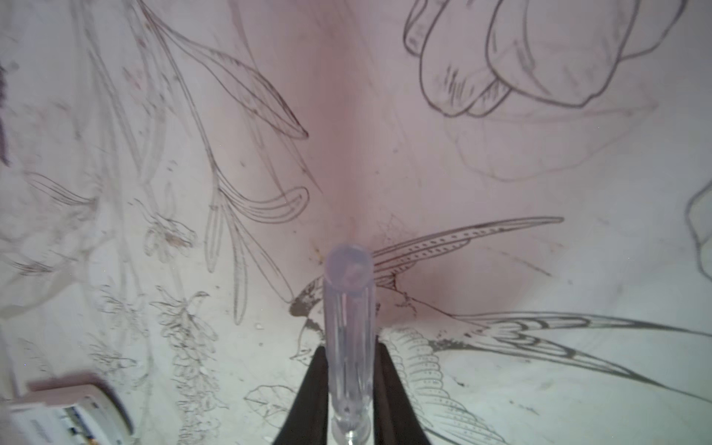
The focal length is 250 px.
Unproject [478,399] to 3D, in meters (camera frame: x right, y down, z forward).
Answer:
(0.052, 0.069, 0.101)

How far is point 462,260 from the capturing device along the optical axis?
0.292ft

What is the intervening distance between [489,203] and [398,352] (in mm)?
68

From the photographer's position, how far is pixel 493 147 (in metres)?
0.077

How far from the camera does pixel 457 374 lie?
101 mm

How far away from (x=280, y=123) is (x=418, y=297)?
82 mm

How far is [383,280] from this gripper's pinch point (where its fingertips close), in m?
0.031

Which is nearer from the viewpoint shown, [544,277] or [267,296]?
[544,277]

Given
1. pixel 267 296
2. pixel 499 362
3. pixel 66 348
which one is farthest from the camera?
pixel 66 348

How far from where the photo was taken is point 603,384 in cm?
8.6

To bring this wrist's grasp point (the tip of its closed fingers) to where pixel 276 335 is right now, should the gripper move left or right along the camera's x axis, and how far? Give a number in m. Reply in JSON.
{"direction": "left", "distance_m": 0.036}

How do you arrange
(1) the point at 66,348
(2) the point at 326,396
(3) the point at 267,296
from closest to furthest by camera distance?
(2) the point at 326,396 → (3) the point at 267,296 → (1) the point at 66,348

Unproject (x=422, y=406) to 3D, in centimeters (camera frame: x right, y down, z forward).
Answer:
(3.2, 7.8, 11.0)

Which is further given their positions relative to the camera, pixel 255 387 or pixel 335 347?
pixel 255 387

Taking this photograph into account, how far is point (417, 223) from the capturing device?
0.296ft

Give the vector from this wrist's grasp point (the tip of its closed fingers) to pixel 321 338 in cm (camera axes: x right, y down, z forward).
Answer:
(-1.2, 0.3, 2.4)

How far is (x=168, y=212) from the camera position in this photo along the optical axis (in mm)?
126

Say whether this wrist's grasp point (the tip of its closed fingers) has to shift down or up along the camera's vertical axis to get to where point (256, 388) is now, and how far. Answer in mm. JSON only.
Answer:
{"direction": "down", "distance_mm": 40}

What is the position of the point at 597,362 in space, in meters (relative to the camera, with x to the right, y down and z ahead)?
(0.084, 0.046, 0.085)

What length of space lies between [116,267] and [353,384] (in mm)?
163

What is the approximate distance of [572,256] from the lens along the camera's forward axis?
0.258ft

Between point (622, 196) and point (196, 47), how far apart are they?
15.1 centimetres

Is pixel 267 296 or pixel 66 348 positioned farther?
pixel 66 348

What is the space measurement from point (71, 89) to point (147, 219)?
0.068m

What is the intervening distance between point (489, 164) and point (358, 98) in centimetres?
4.7

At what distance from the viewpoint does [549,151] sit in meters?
0.073

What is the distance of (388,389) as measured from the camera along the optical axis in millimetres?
66
